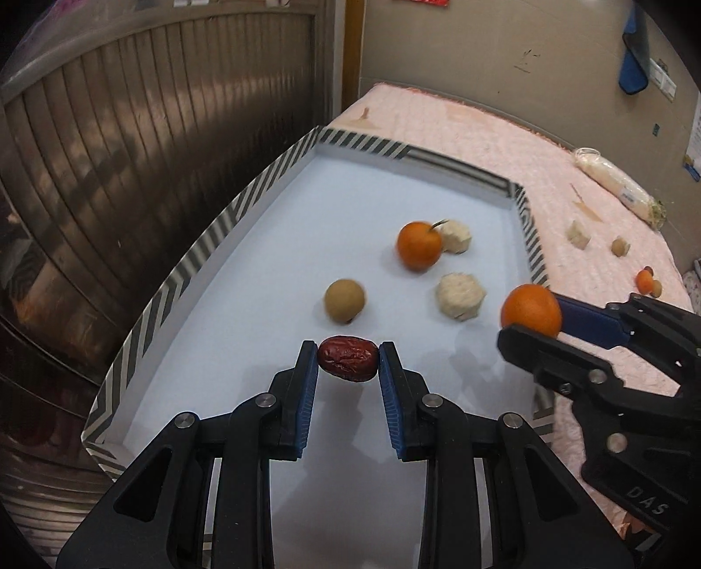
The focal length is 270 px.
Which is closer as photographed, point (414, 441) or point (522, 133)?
point (414, 441)

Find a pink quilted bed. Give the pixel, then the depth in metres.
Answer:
[472,139], 0.361 metres

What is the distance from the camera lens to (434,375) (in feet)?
0.48

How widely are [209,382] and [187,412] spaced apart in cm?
7.5

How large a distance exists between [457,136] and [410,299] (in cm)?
33.4

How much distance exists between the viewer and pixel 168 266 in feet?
0.98

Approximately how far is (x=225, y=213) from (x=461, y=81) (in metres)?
0.78

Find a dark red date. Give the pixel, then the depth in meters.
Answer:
(348, 358), 0.113 meters

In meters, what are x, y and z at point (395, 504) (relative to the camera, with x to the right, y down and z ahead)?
(0.023, 0.111, 0.102)

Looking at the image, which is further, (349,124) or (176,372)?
(349,124)

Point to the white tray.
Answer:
(279, 280)

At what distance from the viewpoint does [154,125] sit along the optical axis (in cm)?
20.0

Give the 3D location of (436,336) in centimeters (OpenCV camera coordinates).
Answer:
(5.3, 3.2, 16.0)

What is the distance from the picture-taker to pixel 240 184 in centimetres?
41.4

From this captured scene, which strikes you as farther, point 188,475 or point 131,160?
point 131,160

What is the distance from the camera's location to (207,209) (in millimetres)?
353

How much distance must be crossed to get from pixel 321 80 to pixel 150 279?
60.2cm

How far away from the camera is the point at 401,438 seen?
0.07 meters

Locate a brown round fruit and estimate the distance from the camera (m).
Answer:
[344, 300], 0.148 m

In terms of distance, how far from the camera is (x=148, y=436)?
10.5 cm

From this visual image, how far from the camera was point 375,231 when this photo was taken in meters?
0.21

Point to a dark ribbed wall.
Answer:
(130, 144)
